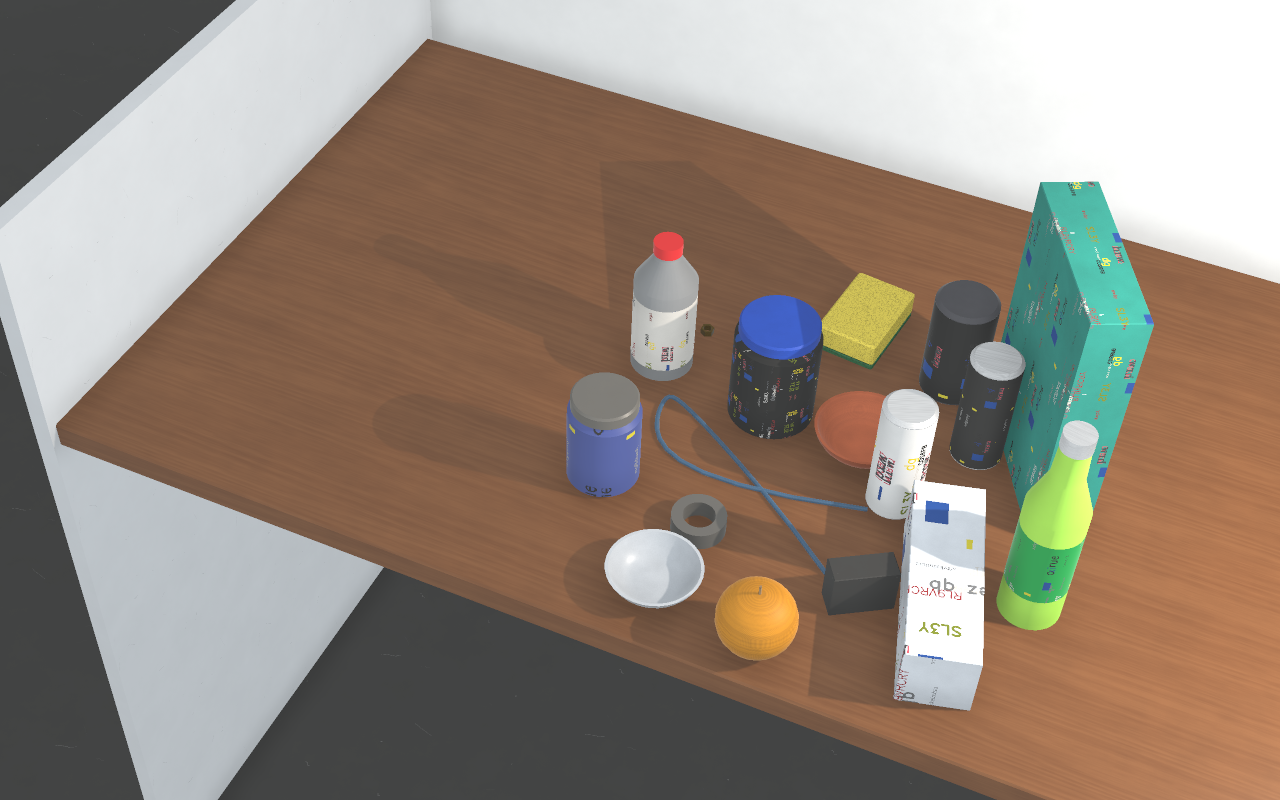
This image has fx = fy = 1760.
<question>What is the distance between the camera and the can at [956, 336]?</question>
<answer>1.76 m</answer>
<question>I want the one farther from the camera, the point at [1075, 270] or the point at [565, 649].</question>
<answer>the point at [565, 649]</answer>
<question>Between the bottle at [664, 311] and the point at [1175, 787], what's closest to the camera?</question>
<answer>the point at [1175, 787]</answer>
